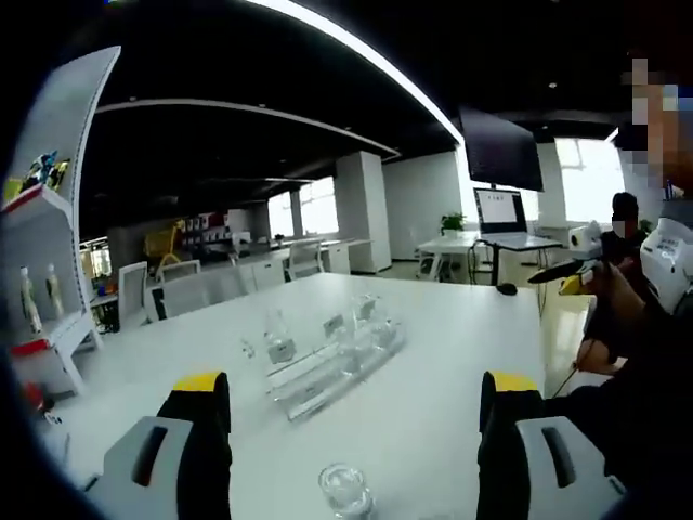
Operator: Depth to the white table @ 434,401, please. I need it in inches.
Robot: About 12.2 in
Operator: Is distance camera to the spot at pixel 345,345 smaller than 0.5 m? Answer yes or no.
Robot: Yes
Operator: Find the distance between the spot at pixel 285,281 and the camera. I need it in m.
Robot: About 2.751 m
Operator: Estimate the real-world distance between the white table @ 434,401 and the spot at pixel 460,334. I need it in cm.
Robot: About 25.2 cm
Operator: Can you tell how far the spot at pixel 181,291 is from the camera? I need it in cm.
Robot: About 86.6 cm
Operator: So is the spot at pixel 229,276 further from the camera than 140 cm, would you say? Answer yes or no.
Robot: No
